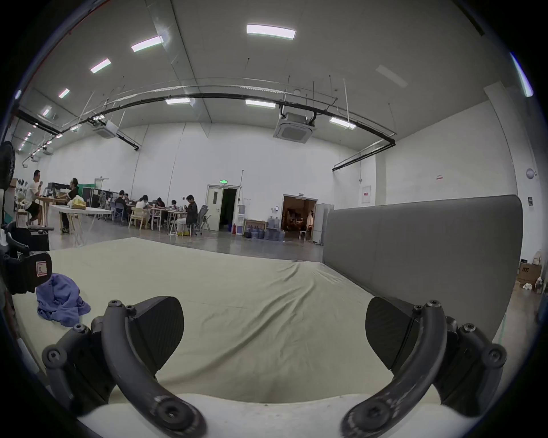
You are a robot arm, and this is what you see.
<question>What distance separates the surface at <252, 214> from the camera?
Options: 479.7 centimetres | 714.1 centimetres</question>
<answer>714.1 centimetres</answer>
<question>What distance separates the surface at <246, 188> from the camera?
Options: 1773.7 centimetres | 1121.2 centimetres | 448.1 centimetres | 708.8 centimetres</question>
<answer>708.8 centimetres</answer>
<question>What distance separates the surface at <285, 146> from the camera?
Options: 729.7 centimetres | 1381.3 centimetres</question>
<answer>729.7 centimetres</answer>
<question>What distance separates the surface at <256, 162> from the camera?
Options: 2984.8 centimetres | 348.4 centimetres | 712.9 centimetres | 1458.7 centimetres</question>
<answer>712.9 centimetres</answer>
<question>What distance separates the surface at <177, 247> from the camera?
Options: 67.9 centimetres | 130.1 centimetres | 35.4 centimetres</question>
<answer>130.1 centimetres</answer>
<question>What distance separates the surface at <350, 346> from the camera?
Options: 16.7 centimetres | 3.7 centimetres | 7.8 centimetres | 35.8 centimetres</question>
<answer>35.8 centimetres</answer>
